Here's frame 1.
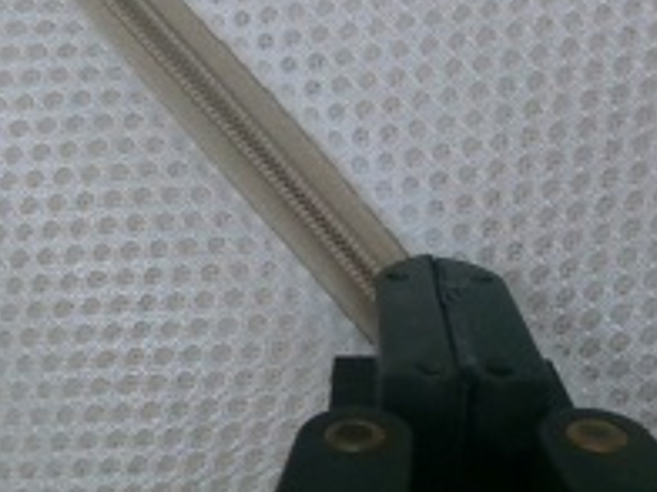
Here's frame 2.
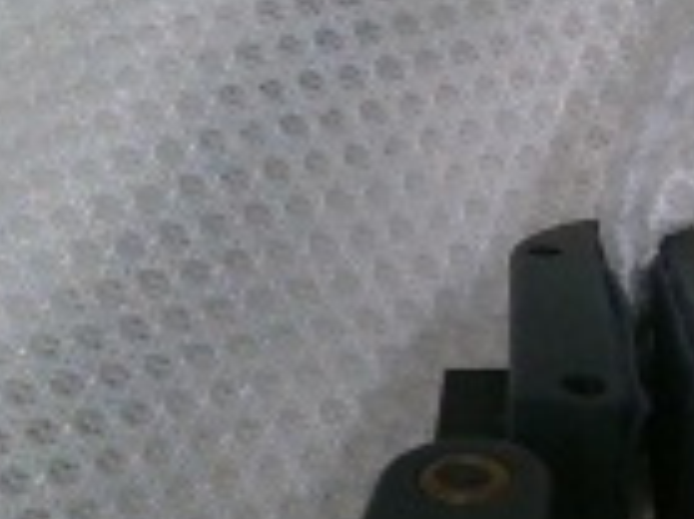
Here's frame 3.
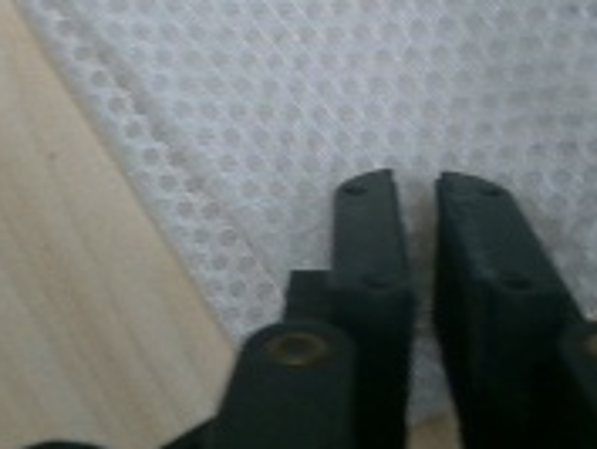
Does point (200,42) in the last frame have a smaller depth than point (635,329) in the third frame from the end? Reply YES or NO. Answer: NO.
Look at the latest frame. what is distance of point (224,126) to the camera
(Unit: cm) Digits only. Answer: 11.9
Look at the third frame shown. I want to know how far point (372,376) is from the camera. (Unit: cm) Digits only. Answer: 7.3
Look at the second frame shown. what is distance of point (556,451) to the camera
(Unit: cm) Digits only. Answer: 7.8
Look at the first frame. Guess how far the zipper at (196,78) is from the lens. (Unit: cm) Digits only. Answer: 12.8
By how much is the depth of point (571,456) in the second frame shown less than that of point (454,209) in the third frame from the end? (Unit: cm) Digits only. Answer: 3.1
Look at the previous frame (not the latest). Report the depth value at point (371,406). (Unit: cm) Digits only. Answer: 10.8
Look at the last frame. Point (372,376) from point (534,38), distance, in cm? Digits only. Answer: 5.8
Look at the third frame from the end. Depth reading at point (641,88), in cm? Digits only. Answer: 11.2
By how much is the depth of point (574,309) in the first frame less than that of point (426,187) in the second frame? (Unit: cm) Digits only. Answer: 2.2
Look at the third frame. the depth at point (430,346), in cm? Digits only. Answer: 10.2
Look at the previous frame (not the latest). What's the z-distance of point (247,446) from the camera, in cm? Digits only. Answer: 11.3
